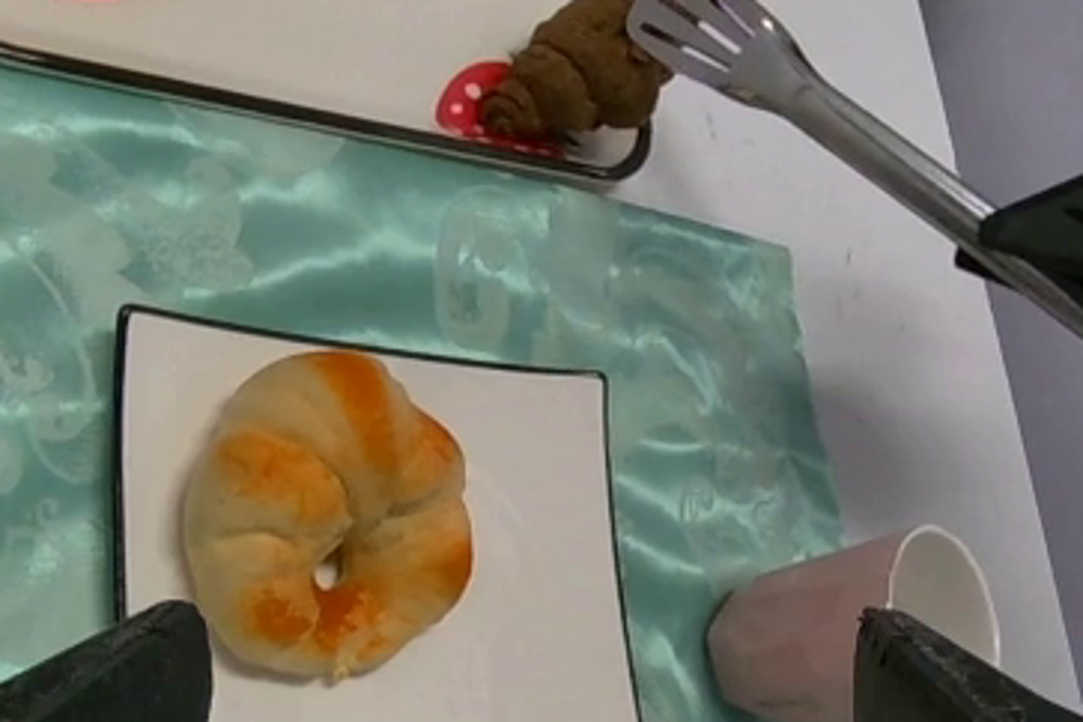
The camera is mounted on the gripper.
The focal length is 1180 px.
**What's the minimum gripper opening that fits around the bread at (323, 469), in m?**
About 0.101 m.

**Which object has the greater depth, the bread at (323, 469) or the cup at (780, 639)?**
The farther one is the cup.

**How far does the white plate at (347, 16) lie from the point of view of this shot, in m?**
About 0.494 m from the camera.

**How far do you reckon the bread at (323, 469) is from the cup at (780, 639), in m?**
Roughly 0.228 m in a straight line.

